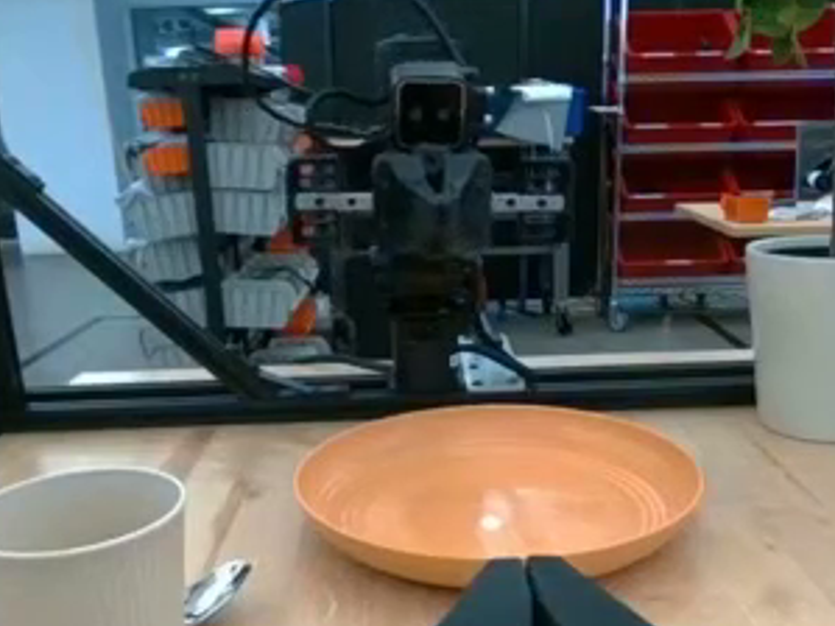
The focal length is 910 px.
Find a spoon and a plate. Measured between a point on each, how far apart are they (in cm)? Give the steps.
Spoon: pixel (213, 591), depth ≈ 45.0 cm
Plate: pixel (442, 490), depth ≈ 59.4 cm
Offset in the image plane ≈ 12.3 cm
Depth offset = 59.4 - 45.0 = 14.4 cm
Total distance = sqrt(offset in the image plane^2 + depth offset^2) = sqrt(12.3^2 + 14.4^2) = 18.9 cm
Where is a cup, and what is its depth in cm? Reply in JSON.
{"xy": [76, 602], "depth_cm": 30.5}
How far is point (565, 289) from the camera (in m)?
3.926
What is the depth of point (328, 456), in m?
0.590
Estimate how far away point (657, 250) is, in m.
3.881
